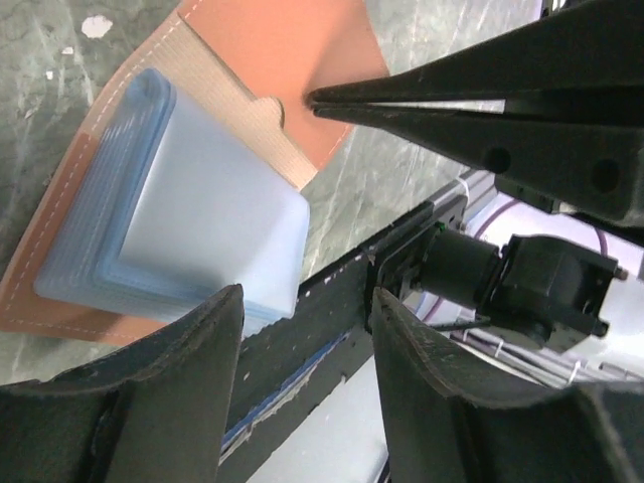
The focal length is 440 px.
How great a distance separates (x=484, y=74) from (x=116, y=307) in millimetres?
128

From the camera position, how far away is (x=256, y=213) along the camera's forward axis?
0.535ft

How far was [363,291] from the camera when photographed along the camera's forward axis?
33.5cm

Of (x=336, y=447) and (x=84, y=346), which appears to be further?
(x=336, y=447)

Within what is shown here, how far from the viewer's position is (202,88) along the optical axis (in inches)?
5.69

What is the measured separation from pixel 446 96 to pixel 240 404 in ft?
0.632

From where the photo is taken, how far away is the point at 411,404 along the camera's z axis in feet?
0.282

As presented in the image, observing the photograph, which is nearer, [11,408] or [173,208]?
[11,408]

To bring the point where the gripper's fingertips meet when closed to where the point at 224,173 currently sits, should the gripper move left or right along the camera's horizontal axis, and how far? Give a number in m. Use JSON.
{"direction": "left", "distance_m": 0.028}

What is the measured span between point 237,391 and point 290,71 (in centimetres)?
16.5

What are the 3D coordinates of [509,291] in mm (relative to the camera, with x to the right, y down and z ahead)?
(144, 38, 330)

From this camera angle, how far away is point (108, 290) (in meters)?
0.118

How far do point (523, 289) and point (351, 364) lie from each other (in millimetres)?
148

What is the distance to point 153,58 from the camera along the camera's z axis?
0.130m

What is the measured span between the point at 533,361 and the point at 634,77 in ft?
1.669

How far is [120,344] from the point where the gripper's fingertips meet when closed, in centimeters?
7.1

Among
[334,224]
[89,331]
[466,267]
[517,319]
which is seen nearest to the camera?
[89,331]

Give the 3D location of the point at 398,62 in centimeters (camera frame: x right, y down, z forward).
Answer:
(4.7, -10.8, 26.3)

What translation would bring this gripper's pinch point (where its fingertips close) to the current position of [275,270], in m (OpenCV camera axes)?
(-0.014, -0.007, 0.027)

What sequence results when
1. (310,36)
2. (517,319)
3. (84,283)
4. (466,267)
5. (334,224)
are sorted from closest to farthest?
(84,283), (310,36), (334,224), (517,319), (466,267)

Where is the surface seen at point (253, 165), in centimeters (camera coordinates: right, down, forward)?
(-2.5, -2.8, 16.0)

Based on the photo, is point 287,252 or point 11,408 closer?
point 11,408

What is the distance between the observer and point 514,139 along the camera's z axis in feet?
0.396

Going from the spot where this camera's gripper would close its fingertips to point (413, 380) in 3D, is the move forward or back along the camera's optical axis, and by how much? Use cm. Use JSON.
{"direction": "back", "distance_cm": 6.6}

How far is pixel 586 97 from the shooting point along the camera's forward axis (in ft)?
0.363

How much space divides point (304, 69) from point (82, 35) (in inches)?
3.21

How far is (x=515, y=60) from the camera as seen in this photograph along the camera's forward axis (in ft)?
0.384
